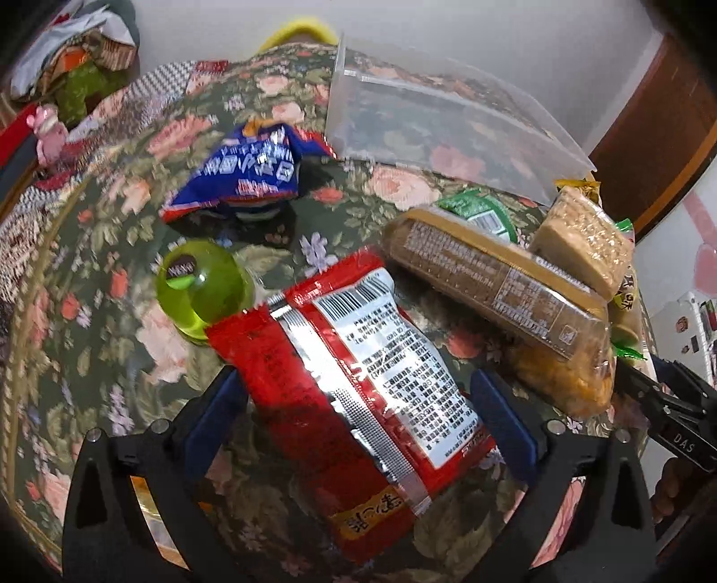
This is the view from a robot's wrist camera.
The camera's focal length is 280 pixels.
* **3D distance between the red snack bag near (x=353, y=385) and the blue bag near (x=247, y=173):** 12 cm
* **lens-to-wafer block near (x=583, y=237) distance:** 10 cm
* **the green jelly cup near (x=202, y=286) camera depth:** 10 cm
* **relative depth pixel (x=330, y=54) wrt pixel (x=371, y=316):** 20 cm
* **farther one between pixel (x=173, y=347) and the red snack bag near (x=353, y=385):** pixel (x=173, y=347)
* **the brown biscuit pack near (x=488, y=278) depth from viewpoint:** 11 cm
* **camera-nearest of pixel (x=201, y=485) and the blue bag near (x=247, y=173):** pixel (x=201, y=485)
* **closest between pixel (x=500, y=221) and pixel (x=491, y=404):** pixel (x=491, y=404)
